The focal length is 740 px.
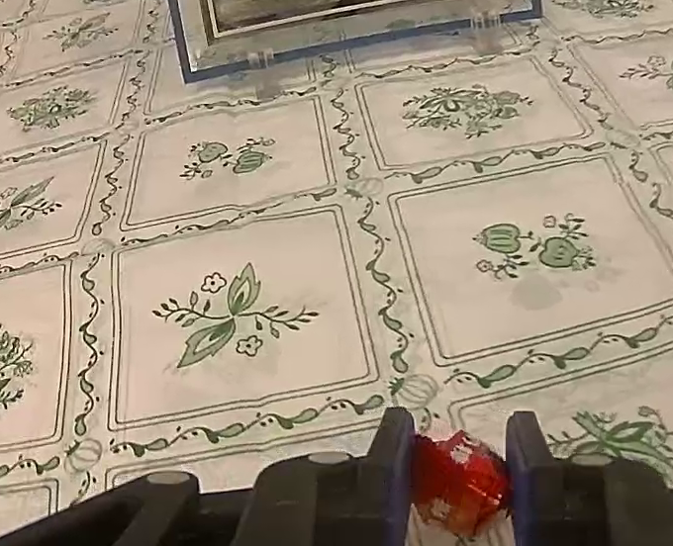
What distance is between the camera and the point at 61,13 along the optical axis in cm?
46.2

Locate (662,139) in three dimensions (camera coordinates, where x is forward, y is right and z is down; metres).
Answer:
(0.265, 0.126, -0.052)

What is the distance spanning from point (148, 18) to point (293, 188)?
0.22 meters

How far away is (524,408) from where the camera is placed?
0.645 ft

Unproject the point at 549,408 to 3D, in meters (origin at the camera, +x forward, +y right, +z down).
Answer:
(0.195, 0.058, 0.037)

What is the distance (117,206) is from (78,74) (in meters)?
0.14

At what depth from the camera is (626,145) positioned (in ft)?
0.87

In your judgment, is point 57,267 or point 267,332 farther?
point 57,267

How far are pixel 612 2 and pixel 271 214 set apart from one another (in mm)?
225

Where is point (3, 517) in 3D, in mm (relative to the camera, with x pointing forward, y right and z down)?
(196, -101, 72)

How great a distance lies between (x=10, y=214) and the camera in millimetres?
301

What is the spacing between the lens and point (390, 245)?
248 millimetres

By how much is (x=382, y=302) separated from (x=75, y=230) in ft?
0.43

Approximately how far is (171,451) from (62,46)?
12.05 inches

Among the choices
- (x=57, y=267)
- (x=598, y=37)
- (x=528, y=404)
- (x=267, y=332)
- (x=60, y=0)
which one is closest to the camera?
(x=528, y=404)

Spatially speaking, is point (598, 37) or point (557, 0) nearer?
point (598, 37)

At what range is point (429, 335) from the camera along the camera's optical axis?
22.0 cm

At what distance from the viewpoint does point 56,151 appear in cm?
33.0

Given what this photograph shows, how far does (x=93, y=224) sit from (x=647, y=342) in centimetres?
20.8

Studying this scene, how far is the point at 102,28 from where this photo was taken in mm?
426

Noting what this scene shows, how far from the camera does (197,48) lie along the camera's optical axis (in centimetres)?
32.9

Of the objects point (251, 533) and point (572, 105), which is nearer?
point (251, 533)

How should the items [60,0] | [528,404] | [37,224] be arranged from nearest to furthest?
[528,404] → [37,224] → [60,0]
